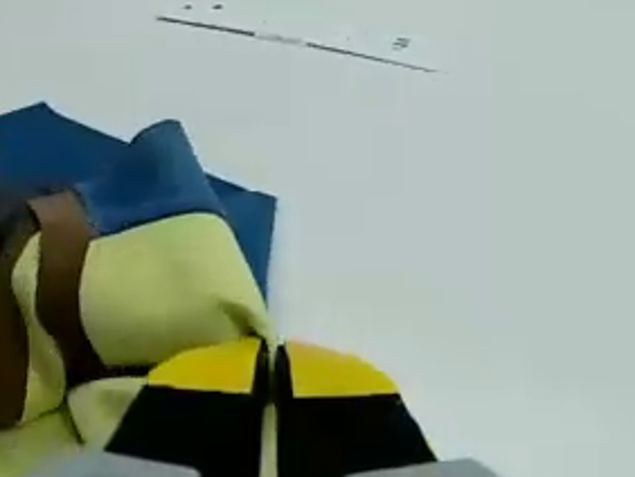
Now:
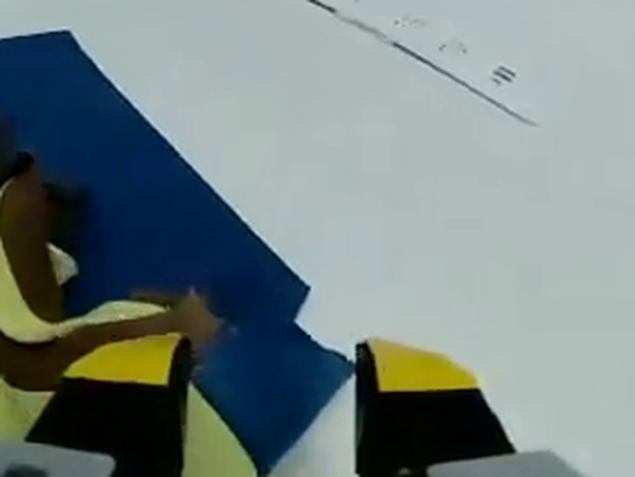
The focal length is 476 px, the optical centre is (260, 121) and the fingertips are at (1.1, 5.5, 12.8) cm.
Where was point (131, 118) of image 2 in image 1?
[135, 155]
